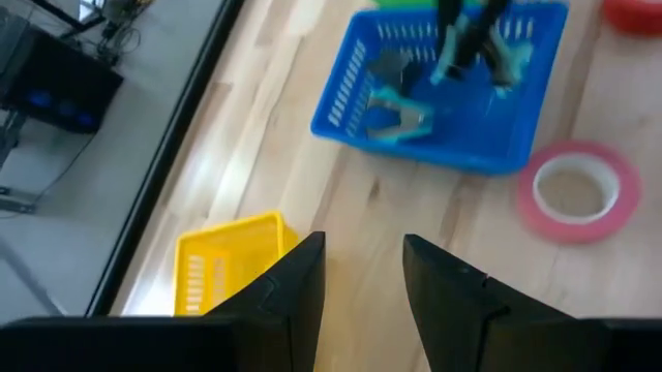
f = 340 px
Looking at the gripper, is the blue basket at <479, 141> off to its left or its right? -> Right.
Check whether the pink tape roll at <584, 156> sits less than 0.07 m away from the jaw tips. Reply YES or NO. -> NO.
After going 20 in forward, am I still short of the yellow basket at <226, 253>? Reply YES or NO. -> NO.
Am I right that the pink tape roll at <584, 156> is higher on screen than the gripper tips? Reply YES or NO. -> YES.
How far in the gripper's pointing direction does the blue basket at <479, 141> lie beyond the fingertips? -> 16.1 cm.
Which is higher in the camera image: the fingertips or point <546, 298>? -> The fingertips.
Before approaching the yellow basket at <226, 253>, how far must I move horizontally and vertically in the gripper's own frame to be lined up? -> Left: 11.6 cm; down: 11.4 cm.
